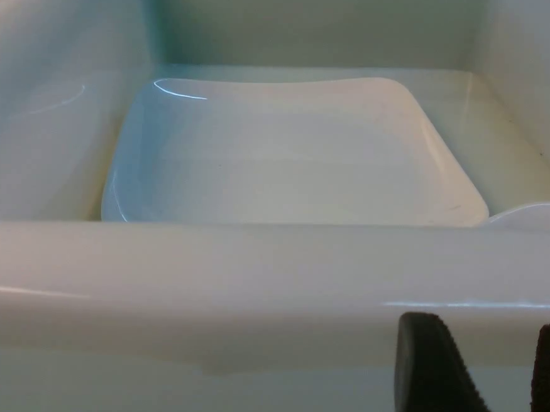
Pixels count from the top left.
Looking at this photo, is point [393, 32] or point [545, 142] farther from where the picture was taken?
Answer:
I'd go with point [393, 32].
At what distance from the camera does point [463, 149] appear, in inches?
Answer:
Roughly 17.4 inches.
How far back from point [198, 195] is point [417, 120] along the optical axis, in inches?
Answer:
By about 3.4 inches.
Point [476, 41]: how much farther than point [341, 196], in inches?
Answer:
5.9 inches more distance.
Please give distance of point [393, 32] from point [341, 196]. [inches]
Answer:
Roughly 8.7 inches.
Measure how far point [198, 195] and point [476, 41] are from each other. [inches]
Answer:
Straight line: 12.5 inches.
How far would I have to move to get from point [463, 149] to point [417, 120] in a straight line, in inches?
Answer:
Straight line: 1.7 inches.
